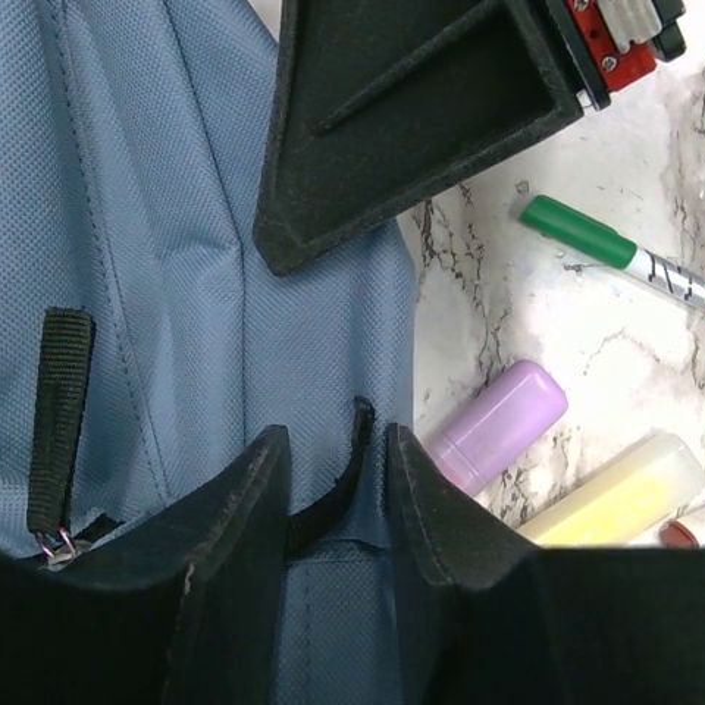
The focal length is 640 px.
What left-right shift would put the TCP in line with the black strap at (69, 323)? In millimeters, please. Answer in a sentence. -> With respect to the gripper tips, the lateral displacement of the black strap at (69, 323) is 56 mm to the left.
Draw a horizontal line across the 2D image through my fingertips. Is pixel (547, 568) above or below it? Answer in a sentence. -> Pixel (547, 568) appears below the fingertips in the 2D image.
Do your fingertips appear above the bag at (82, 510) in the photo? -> Yes.
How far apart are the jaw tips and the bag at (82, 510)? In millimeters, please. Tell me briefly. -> The bag sits 61 mm from the gripper's fingertips.
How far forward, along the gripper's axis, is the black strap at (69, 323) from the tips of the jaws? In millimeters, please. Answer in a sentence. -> For the fingertips to be even with the black strap at (69, 323), the arm must advance 12 mm.
